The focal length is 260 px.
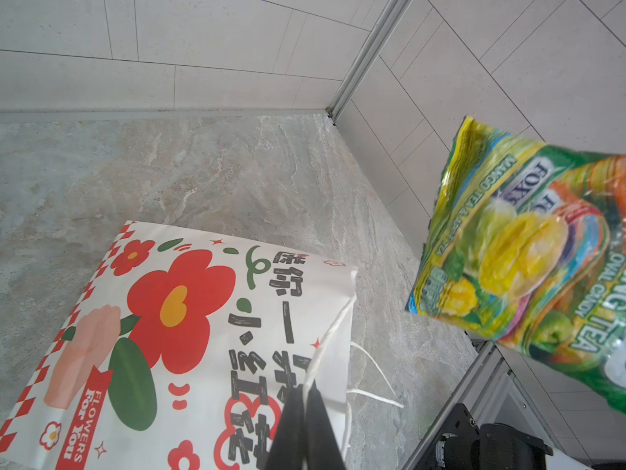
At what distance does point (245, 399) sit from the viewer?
6.52 inches

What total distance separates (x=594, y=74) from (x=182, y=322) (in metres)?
0.694

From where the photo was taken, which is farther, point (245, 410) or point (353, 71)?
point (353, 71)

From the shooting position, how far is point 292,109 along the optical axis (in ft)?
2.389

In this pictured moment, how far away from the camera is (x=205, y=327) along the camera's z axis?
0.190 meters

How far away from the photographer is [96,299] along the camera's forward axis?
0.763ft

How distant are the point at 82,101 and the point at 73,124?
53mm

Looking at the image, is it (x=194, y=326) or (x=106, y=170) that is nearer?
(x=194, y=326)

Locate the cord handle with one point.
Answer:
(319, 357)

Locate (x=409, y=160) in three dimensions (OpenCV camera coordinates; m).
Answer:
(0.252, -0.181, 0.714)

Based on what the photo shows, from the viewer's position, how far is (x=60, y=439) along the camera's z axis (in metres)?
0.157

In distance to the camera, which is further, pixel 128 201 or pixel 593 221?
pixel 128 201

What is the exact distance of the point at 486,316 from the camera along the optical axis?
0.184 metres

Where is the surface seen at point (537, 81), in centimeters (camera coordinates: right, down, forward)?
(41.0, -26.0, 51.3)

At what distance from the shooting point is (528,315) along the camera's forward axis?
173 mm

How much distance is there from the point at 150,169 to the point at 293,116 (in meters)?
0.384

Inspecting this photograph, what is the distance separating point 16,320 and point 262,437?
0.326 metres

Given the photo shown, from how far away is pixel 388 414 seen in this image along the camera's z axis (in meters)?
0.442
